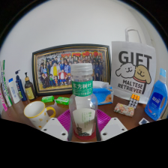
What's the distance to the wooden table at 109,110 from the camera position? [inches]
11.1 in

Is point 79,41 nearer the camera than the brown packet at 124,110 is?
no

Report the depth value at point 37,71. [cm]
38.5 cm

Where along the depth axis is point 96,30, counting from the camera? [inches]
16.9 in

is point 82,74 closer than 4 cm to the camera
no

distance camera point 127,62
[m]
0.285 m

